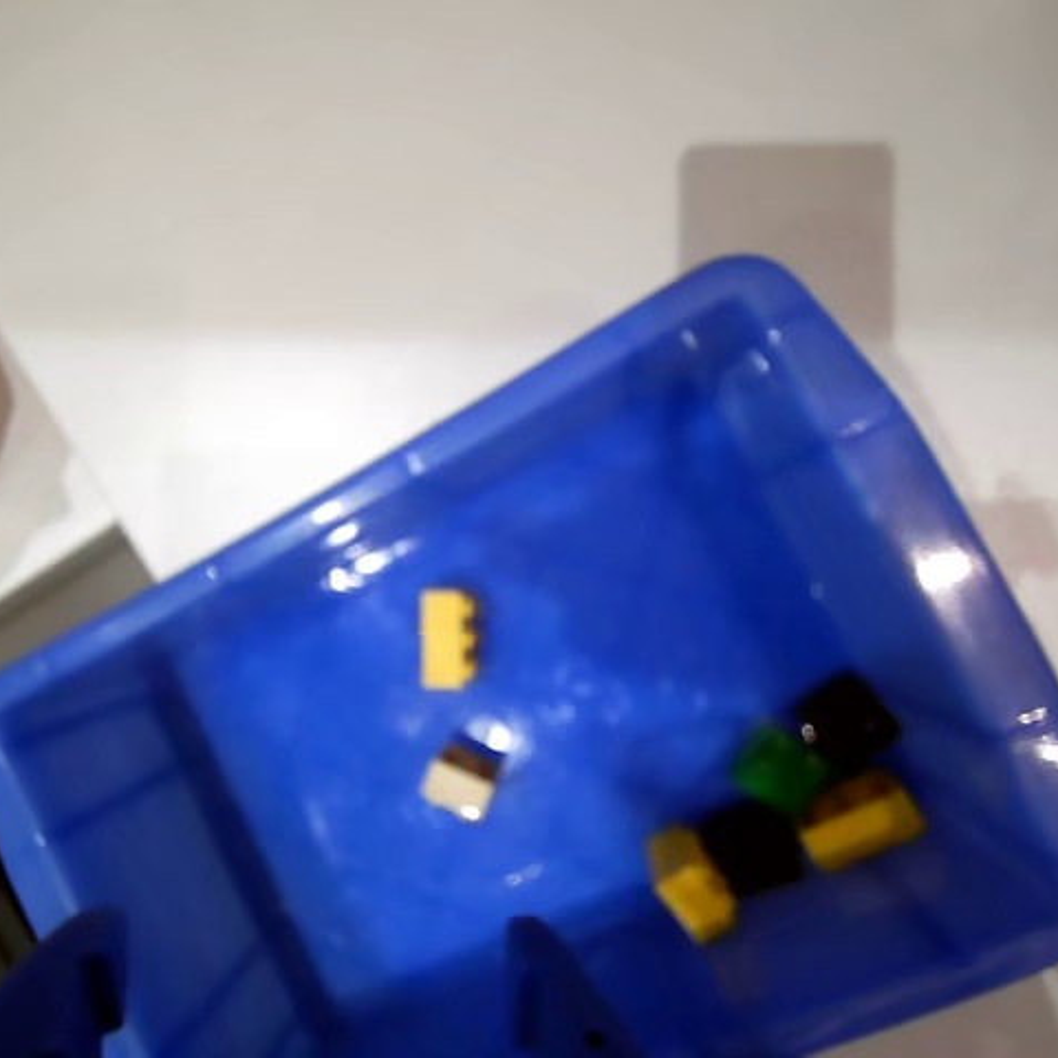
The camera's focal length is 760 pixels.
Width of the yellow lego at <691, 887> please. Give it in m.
0.016 m
